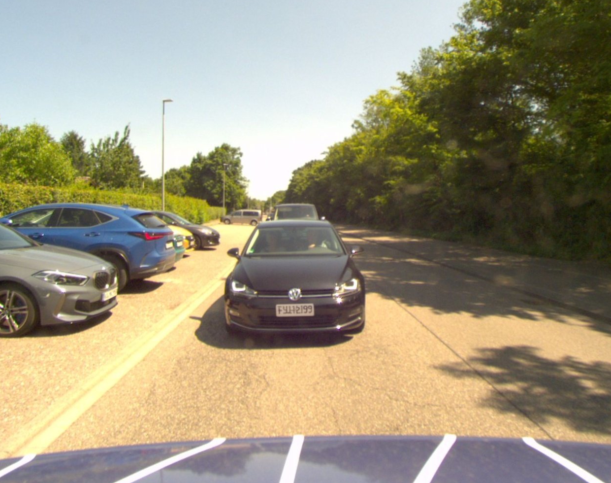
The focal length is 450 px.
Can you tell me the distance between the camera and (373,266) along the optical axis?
1427 cm

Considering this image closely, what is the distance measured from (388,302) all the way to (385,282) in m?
2.54

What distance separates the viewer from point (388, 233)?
34087 millimetres

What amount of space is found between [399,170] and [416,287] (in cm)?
3325

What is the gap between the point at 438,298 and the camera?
30.0ft

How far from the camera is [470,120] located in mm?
18395

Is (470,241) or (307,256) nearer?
(307,256)

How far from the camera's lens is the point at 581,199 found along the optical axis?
16316 millimetres

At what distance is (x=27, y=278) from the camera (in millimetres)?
5269

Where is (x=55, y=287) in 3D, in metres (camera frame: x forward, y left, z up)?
(5.42, 3.02, -0.54)

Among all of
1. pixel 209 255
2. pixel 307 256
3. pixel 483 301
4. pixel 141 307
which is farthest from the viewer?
pixel 209 255

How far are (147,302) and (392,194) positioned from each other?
32254 millimetres

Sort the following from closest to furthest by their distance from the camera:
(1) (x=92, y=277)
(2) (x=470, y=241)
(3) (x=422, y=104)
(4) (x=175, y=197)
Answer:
(1) (x=92, y=277) → (3) (x=422, y=104) → (2) (x=470, y=241) → (4) (x=175, y=197)

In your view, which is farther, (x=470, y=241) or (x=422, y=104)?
(x=470, y=241)

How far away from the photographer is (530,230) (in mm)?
19693

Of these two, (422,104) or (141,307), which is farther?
(422,104)

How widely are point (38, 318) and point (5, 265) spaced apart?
857 mm

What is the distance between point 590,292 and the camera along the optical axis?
32.7ft

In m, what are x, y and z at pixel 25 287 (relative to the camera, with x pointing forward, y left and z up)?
(5.21, 3.25, -0.52)

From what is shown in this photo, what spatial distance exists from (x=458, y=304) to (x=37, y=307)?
270 inches

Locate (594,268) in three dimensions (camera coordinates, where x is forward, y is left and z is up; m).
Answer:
(13.76, -8.75, -0.78)

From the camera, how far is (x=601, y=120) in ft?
54.7

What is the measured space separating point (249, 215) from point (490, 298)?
42359 mm
